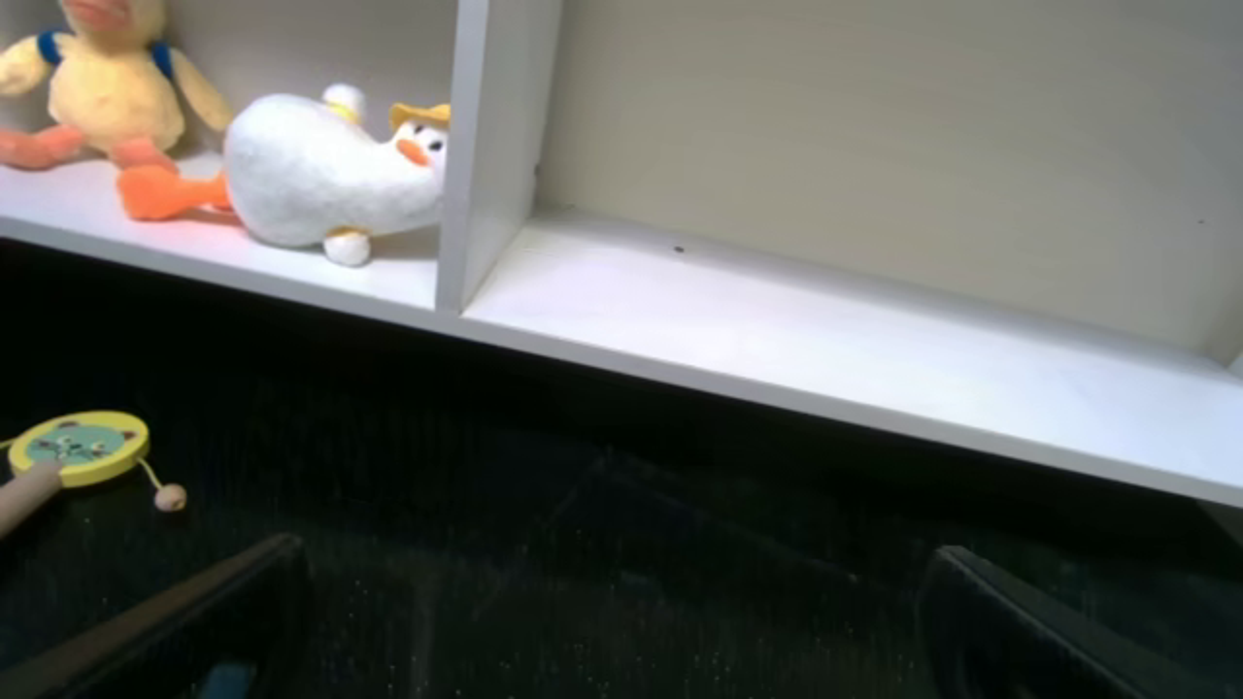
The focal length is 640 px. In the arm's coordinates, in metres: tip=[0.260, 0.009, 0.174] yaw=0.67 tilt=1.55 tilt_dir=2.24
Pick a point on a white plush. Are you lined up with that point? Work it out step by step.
White plush: at (321, 175)
Where the gripper would land, going straight down: below the image
Gap right in the image ≈ -0.144 m
Gap up in the image ≈ 0.232 m
Image right, in the arm's axes = (cos(yaw), sin(yaw)) = (cos(0.67), sin(0.67)) = (0.784, 0.621)
Image up, in the arm's axes = (-sin(yaw), cos(yaw)) = (-0.621, 0.784)
Move = gap right × image right + gap up × image up = -0.144 × (0.784, 0.621) + 0.232 × (-0.621, 0.784) = (-0.257, 0.092) m
Goal = tip + move = (0.260, 0.009) + (-0.257, 0.092) = (0.003, 0.101) m
Length of the move = √((-0.257)² + 0.092²) = 0.273 m
Lined up (within 0.02 m)? 0.273 ≥ 0.02, so no
